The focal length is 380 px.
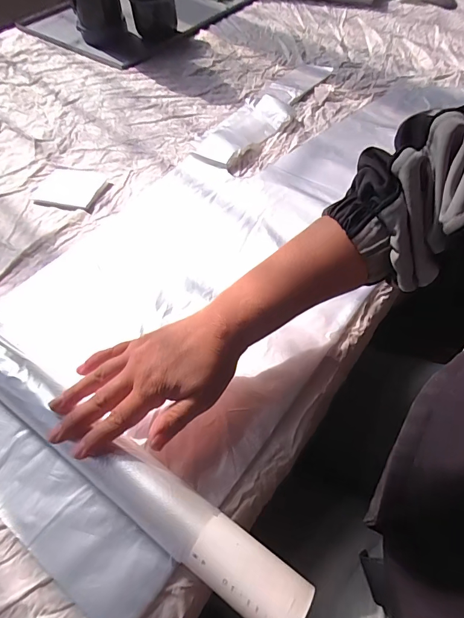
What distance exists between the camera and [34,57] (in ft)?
2.482

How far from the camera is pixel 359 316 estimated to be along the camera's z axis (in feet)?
1.292

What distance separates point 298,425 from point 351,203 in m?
0.192

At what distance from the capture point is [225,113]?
0.621m

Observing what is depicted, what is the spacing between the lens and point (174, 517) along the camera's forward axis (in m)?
0.266

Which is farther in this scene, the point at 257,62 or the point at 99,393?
the point at 257,62

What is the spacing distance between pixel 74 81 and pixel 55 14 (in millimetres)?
320

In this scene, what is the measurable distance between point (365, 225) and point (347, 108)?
16.74 inches

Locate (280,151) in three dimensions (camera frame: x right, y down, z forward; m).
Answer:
(0.071, -0.229, 0.559)

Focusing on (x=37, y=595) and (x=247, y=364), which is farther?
(x=247, y=364)

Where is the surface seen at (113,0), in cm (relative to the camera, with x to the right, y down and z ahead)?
(-23.0, -60.1, 75.4)

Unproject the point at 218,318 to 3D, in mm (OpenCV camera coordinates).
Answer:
(-10, 7, 302)

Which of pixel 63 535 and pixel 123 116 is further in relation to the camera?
pixel 123 116

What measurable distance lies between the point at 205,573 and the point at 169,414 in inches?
4.04

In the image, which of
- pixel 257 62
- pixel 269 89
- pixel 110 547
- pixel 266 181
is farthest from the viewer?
pixel 257 62

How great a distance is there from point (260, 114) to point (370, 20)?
0.451 m

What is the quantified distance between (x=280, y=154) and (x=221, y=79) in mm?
240

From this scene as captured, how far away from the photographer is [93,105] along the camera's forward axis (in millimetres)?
650

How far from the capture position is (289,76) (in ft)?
2.224

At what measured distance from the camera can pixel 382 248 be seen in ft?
0.943

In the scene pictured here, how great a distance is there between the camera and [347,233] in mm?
293

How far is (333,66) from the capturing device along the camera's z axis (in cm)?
69.0

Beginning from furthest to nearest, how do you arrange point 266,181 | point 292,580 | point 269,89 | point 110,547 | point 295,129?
1. point 269,89
2. point 295,129
3. point 266,181
4. point 110,547
5. point 292,580
